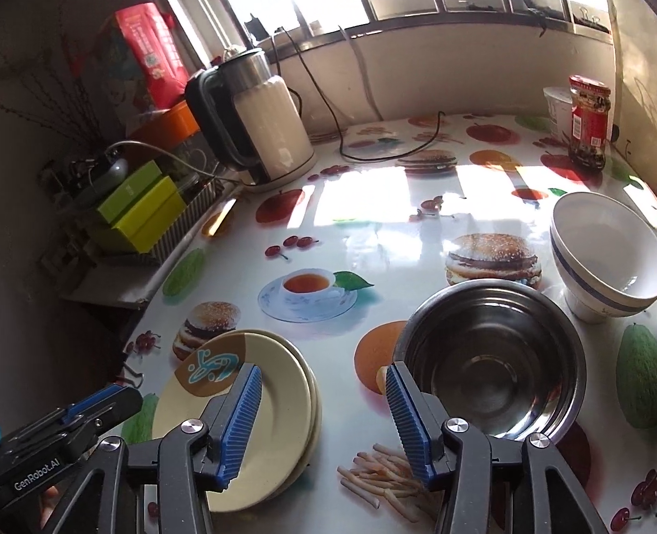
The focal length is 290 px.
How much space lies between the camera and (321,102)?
0.577 metres

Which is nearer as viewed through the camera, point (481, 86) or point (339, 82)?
point (481, 86)

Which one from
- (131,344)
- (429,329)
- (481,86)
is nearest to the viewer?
(429,329)

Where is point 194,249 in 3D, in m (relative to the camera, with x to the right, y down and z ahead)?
(-0.216, -0.032, 0.436)

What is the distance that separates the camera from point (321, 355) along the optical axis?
23.3 centimetres

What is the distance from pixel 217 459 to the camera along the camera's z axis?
2.34 inches

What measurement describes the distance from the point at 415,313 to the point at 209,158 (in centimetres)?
61.7

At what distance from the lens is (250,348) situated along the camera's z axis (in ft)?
0.736

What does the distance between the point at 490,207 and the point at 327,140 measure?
391mm

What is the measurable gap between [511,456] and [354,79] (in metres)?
0.647

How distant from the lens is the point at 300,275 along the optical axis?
12.12 inches

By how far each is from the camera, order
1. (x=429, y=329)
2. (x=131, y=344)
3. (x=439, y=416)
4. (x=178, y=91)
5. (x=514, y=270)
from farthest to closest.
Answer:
(x=178, y=91) > (x=131, y=344) > (x=514, y=270) > (x=429, y=329) > (x=439, y=416)

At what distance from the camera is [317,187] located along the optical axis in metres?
0.431

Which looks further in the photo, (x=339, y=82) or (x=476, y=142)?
(x=339, y=82)

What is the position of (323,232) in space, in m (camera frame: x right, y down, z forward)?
(-0.006, -0.042, 0.347)

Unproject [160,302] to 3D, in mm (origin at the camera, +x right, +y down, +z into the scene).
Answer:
(-247, 48, 373)

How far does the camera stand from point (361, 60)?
19.12 inches

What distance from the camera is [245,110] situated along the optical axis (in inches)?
15.10

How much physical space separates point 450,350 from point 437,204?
190 millimetres

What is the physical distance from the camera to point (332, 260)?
1.012 feet

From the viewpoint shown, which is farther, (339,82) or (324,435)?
(339,82)

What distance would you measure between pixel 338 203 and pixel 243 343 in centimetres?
22.7

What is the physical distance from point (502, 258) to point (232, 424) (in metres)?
0.259
